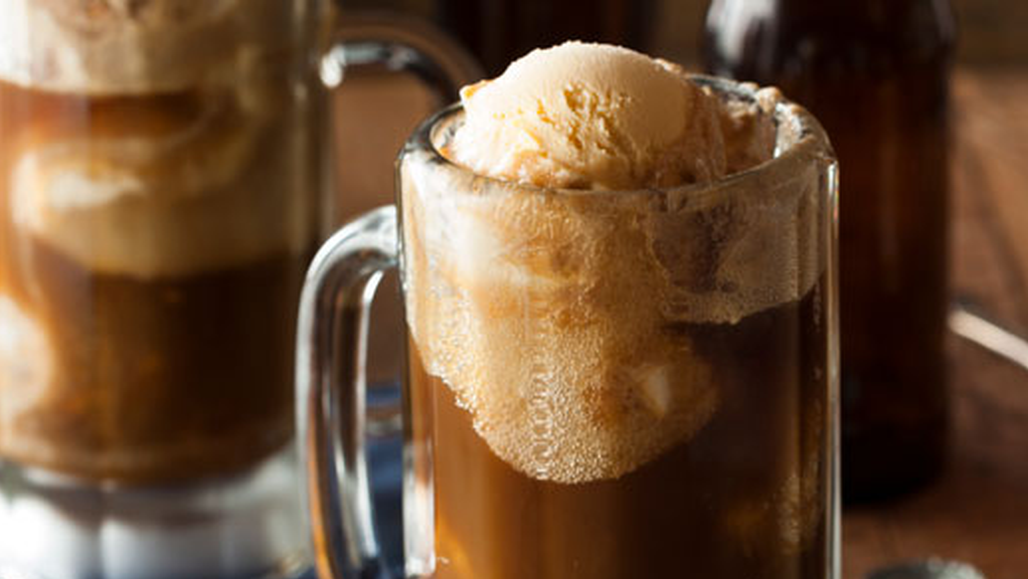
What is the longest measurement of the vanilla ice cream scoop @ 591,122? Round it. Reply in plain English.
Tip to tip, the vanilla ice cream scoop @ 591,122 measures about 2 inches.
